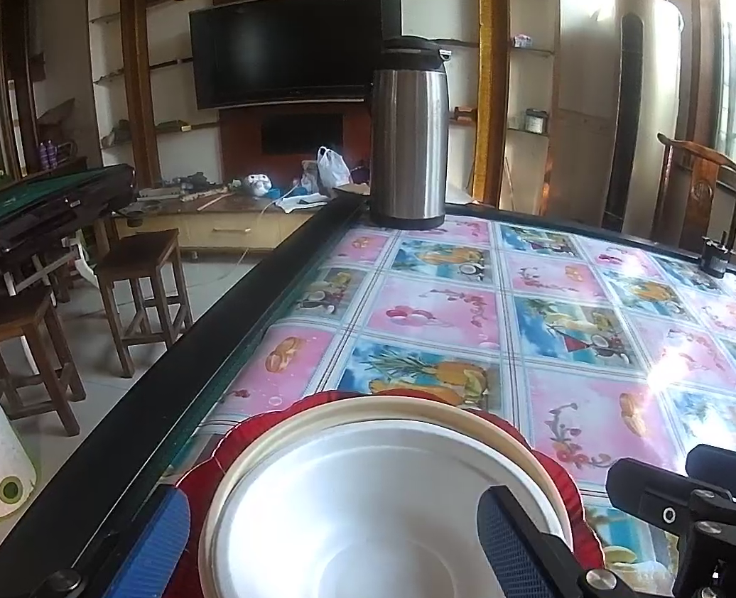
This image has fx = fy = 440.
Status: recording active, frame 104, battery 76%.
- Quick check: how far is the point at (x=509, y=442) from the steel thermos at (x=408, y=130) in inches?
- Around 21.8 inches.
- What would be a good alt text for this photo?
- A gripper hovers over nested bowls on a colourful tablecloth in a cluttered living room.
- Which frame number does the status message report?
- Frame 104
- What distance separates the surface at (x=592, y=261) from the white foam bowl at (x=381, y=574) in inches?
- I'd say 23.5 inches.
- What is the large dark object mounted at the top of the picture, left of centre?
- A flat-screen television
- How much distance separates the camera from the surface at (x=203, y=501) in inches?
- Approximately 6.9 inches.
- Figure out the depth difference between the steel thermos at (x=408, y=130) and the closer white foam bowl at (x=381, y=574)
Answer in inches.
- by 18.5 inches
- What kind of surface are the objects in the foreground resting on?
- They are on a table covered with a shiny, fruit-patterned tablecloth in pink and blue squares.
